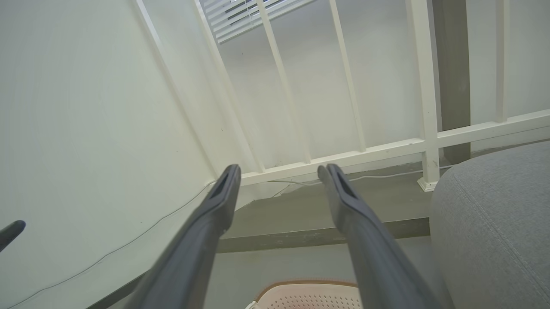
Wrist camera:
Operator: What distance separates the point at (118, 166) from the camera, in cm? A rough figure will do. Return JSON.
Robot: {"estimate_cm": 75}
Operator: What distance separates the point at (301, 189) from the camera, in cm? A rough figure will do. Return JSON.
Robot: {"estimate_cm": 101}
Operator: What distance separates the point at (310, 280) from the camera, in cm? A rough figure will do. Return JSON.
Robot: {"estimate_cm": 50}
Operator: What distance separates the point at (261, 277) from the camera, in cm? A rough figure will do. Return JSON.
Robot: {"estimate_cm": 71}
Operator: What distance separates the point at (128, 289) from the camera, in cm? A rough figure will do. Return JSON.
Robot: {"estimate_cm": 81}
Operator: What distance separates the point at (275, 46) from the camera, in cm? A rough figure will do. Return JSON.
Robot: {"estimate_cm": 65}
